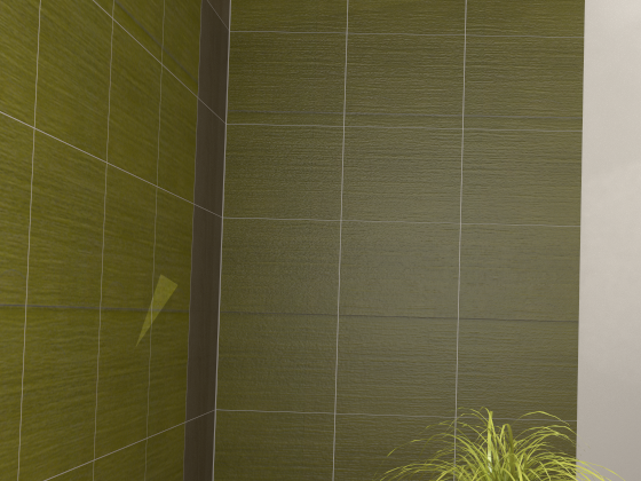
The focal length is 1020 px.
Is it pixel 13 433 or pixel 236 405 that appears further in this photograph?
pixel 236 405

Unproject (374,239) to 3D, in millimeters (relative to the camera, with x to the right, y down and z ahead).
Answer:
(238, -2, 4424)

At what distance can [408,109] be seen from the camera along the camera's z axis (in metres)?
4.45

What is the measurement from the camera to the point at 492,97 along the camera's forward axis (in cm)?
441

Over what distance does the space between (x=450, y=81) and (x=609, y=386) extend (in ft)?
4.89

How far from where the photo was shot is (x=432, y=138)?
174 inches

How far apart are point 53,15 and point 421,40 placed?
2.25m

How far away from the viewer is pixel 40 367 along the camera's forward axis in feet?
8.17

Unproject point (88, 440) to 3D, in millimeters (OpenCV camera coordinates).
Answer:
(-635, 550, 2837)

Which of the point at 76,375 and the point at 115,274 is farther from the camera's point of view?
the point at 115,274

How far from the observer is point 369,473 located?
4350 mm

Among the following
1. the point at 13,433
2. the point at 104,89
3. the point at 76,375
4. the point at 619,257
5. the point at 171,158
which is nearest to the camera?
the point at 13,433

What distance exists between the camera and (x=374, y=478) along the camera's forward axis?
171 inches

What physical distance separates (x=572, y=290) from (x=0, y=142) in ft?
9.03

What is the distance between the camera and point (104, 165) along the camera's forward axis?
293cm

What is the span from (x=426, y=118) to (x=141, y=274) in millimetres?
1665

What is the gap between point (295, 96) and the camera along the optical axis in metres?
4.51

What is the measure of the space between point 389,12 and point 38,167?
241cm

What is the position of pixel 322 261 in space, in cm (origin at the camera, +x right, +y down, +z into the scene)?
(1, 9, 444)

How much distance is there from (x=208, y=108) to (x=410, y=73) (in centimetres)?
91

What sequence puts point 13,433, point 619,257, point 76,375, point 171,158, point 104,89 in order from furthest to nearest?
point 619,257
point 171,158
point 104,89
point 76,375
point 13,433

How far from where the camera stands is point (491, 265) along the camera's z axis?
4358 mm

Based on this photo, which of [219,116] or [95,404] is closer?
[95,404]
